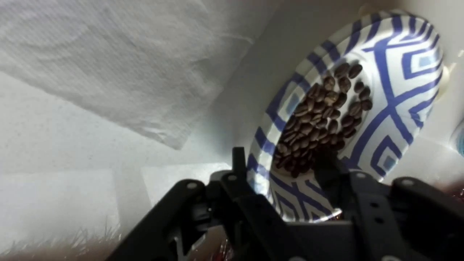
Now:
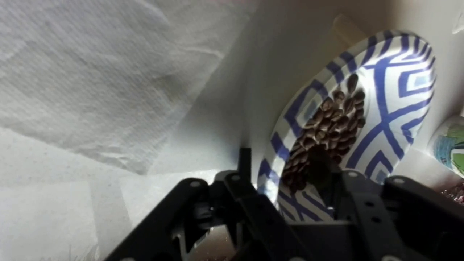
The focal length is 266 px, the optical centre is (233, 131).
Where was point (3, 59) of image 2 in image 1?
[69, 41]
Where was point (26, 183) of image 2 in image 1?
[80, 152]
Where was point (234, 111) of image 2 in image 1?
[261, 94]
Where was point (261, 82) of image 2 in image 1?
[287, 67]
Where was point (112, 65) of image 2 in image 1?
[156, 48]
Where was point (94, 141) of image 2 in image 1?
[137, 117]
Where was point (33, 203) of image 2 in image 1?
[84, 170]
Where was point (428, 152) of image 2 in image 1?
[450, 145]
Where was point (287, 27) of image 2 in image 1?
[314, 15]
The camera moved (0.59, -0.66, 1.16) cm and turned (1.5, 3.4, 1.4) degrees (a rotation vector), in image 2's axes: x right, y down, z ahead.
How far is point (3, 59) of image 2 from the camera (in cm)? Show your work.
In image 1: (69, 41)
Lens distortion: small
Corrected for the turn = (69, 41) rotated by (-1.5, -3.4, -1.4) degrees = (46, 50)
Disparity in x = 46 - 3 = 43 px
Pixels from centre = 46 - 233 = -187 px
Depth = (focal length × move right - pixels from centre × move ahead) / disparity = (266 × 0.59 - (-187) × 1.16) / 43 = (156.94 - (-216.92)) / 43 = 373.86 / 43 = 8.7 cm
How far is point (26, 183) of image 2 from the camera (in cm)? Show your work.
In image 1: (80, 152)
Lens distortion: small
Corrected for the turn = (80, 152) rotated by (-1.5, -3.4, -1.4) degrees = (58, 164)
Disparity in x = 58 - 26 = 32 px
Pixels from centre = 58 - 233 = -175 px
Depth = (focal length × move right - pixels from centre × move ahead) / disparity = (266 × 0.59 - (-175) × 1.16) / 32 = (156.94 - (-203)) / 32 = 359.94 / 32 = 11.2 cm
